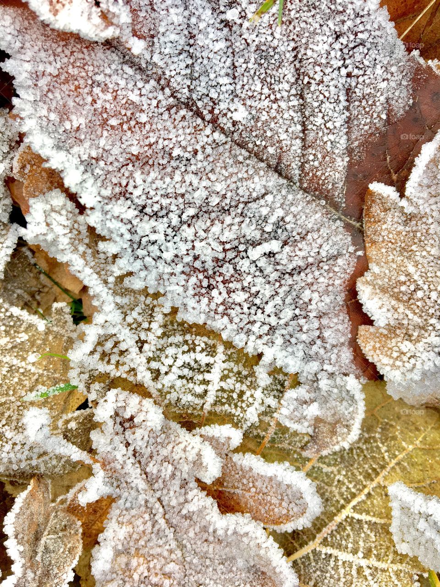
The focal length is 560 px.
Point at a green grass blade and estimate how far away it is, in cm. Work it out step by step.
Location: (49, 392)
Endpoints: (23, 399), (77, 385)
Span in the image = √((77 - 23)² + (399 - 385)²) = 56 px
Actual span ≈ 1.4 cm
Depth = focal length · actual span / span in the image = 560 · 1.4 / 56 = 14.0 cm
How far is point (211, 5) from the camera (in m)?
0.127
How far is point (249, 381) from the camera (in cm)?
14.2
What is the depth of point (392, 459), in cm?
14.2
